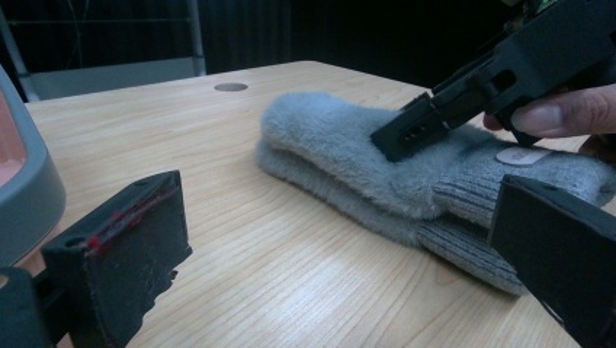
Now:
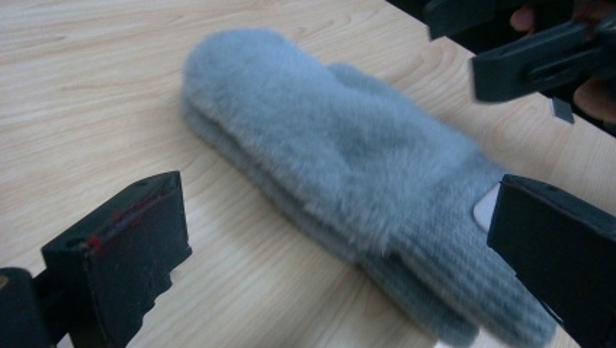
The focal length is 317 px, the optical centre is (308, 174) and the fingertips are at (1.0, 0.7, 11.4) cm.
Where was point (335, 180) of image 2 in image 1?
[386, 168]
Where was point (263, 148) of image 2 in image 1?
[326, 152]
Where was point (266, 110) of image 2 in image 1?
[326, 126]
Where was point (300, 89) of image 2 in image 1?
[348, 110]
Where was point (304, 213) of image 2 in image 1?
[363, 202]
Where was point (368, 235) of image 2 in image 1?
[416, 196]
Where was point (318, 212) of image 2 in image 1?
[375, 192]
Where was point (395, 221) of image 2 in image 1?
[434, 177]
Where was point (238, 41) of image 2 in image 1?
[300, 96]
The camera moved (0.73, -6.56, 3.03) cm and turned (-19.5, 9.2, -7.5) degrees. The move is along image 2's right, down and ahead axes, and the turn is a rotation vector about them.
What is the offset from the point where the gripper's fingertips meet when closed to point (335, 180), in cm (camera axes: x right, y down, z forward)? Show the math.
Match in image 1: (386, 168)
Lens distortion: small
With the camera's turn undone = (386, 168) rotated by (19.5, -9.2, 7.5) degrees = (344, 64)
Disparity in y = 64 - 180 = -116 px
Pixels from centre = 64 - 174 = -110 px
Depth = (focal length * move down - pixels from centre * move ahead) / disparity = (317 * (-6.56) - (-110) * 3.03) / (-116) = (-2079.52 - (-333.3)) / (-116) = -1746.22 / (-116) = 15.1 cm
Right of the camera = (x - centre x) * depth / focal length = (335 - 308) * 15.1 / 317 = 1.3 cm
Down from the camera = (y - centre y) * depth / focal length = (180 - 174) * 15.1 / 317 = 0.3 cm
From the fingertips = (right, down, depth) - fingertips = (1.3, 0.3, 15.1) - (1.0, 0.7, 11.4) = (0.3, -0.4, 3.7) cm
Between the fingers? no
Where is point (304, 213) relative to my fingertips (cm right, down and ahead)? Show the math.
Match in image 1: (363, 202)
Lens distortion: small
With the camera's turn undone = (363, 202) rotated by (19.5, -9.2, 7.5) degrees = (315, 97)
Disparity in y = 97 - 213 = -116 px
Pixels from centre = 97 - 174 = -77 px
Depth = (focal length * move down - pixels from centre * move ahead) / disparity = (317 * (-6.56) - (-77) * 3.03) / (-116) = (-2079.52 - (-233.31)) / (-116) = -1846.21 / (-116) = 15.9 cm
Right of the camera = (x - centre x) * depth / focal length = (304 - 308) * 15.9 / 317 = -0.2 cm
Down from the camera = (y - centre y) * depth / focal length = (213 - 174) * 15.9 / 317 = 2.0 cm
From the fingertips = (right, down, depth) - fingertips = (-0.2, 2.0, 15.9) - (1.0, 0.7, 11.4) = (-1.2, 1.3, 4.5) cm
Between the fingers? no
